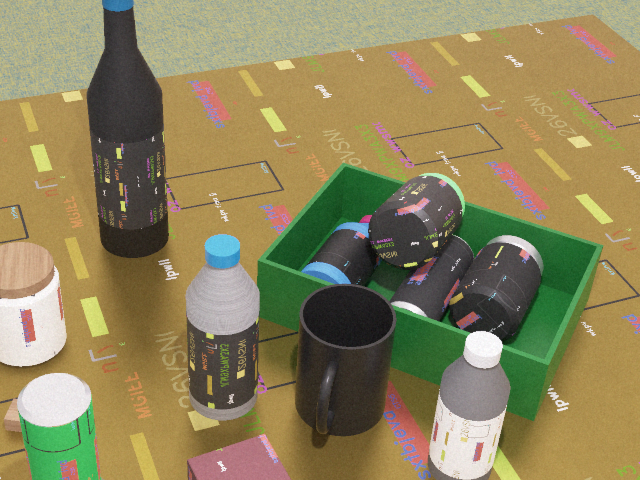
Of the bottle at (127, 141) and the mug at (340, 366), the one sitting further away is the bottle.
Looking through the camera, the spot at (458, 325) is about 1.076 m away.
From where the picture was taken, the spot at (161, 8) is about 3.643 m away.
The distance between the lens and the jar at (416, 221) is 1.032 m.
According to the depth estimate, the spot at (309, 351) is 0.932 m from the camera.
